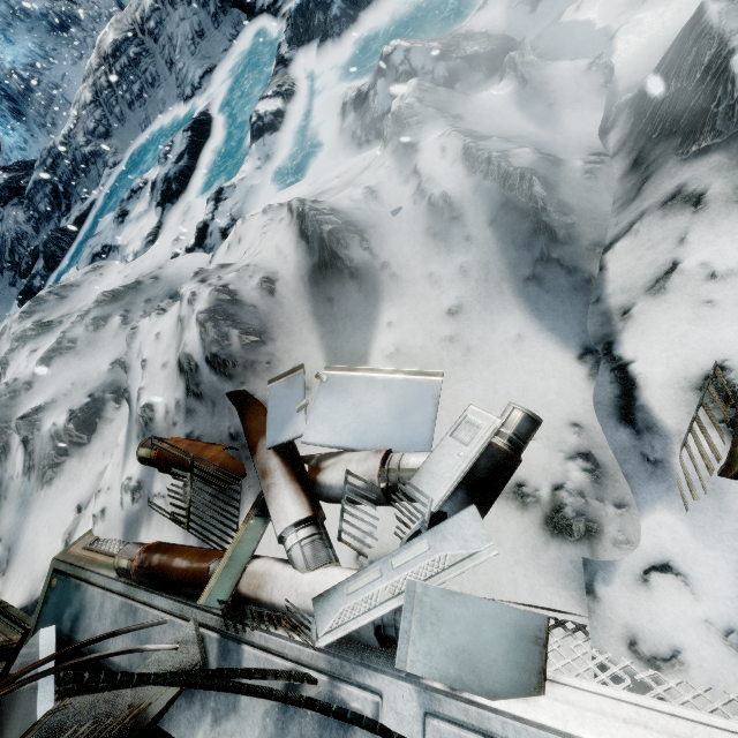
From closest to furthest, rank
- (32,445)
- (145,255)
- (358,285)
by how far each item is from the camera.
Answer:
(358,285), (32,445), (145,255)

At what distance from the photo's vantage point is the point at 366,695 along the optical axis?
5.14 ft

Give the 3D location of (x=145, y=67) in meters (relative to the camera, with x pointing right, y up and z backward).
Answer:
(-6.47, 8.75, -10.70)

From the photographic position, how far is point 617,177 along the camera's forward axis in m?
2.24

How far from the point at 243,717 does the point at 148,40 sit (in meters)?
15.6

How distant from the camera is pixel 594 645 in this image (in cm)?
141

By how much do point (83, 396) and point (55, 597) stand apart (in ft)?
8.84

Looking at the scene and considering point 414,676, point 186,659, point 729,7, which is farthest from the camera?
point 186,659

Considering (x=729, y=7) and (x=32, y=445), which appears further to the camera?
(x=32, y=445)

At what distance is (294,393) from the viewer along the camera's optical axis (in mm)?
2477

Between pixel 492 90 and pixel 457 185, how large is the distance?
1113mm

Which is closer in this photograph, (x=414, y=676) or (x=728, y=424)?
(x=728, y=424)

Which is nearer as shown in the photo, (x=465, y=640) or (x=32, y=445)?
(x=465, y=640)

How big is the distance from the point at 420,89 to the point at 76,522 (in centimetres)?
552

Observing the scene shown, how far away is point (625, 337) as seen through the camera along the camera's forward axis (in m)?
1.81

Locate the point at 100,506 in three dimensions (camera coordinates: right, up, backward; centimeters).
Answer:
(-259, -133, -357)

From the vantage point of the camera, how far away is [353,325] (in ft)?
9.29

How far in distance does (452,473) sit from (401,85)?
4.52 m

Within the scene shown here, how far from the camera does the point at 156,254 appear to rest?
22.9ft

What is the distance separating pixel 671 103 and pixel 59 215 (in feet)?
53.6

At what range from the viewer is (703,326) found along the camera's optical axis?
1542 millimetres

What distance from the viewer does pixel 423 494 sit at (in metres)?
1.61

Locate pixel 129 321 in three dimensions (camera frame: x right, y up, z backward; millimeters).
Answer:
(-3622, 724, -5586)
